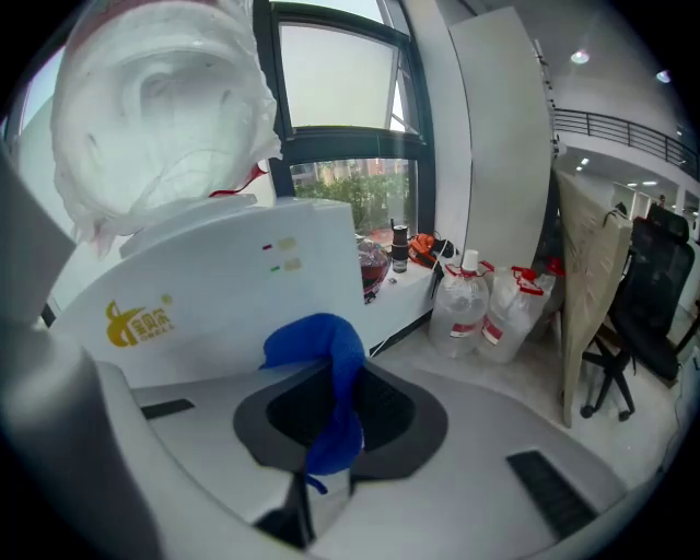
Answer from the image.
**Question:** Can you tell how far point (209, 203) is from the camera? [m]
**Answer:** 0.118m

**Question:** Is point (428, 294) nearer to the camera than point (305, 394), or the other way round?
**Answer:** point (305, 394)

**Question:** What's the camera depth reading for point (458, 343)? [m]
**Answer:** 0.735m

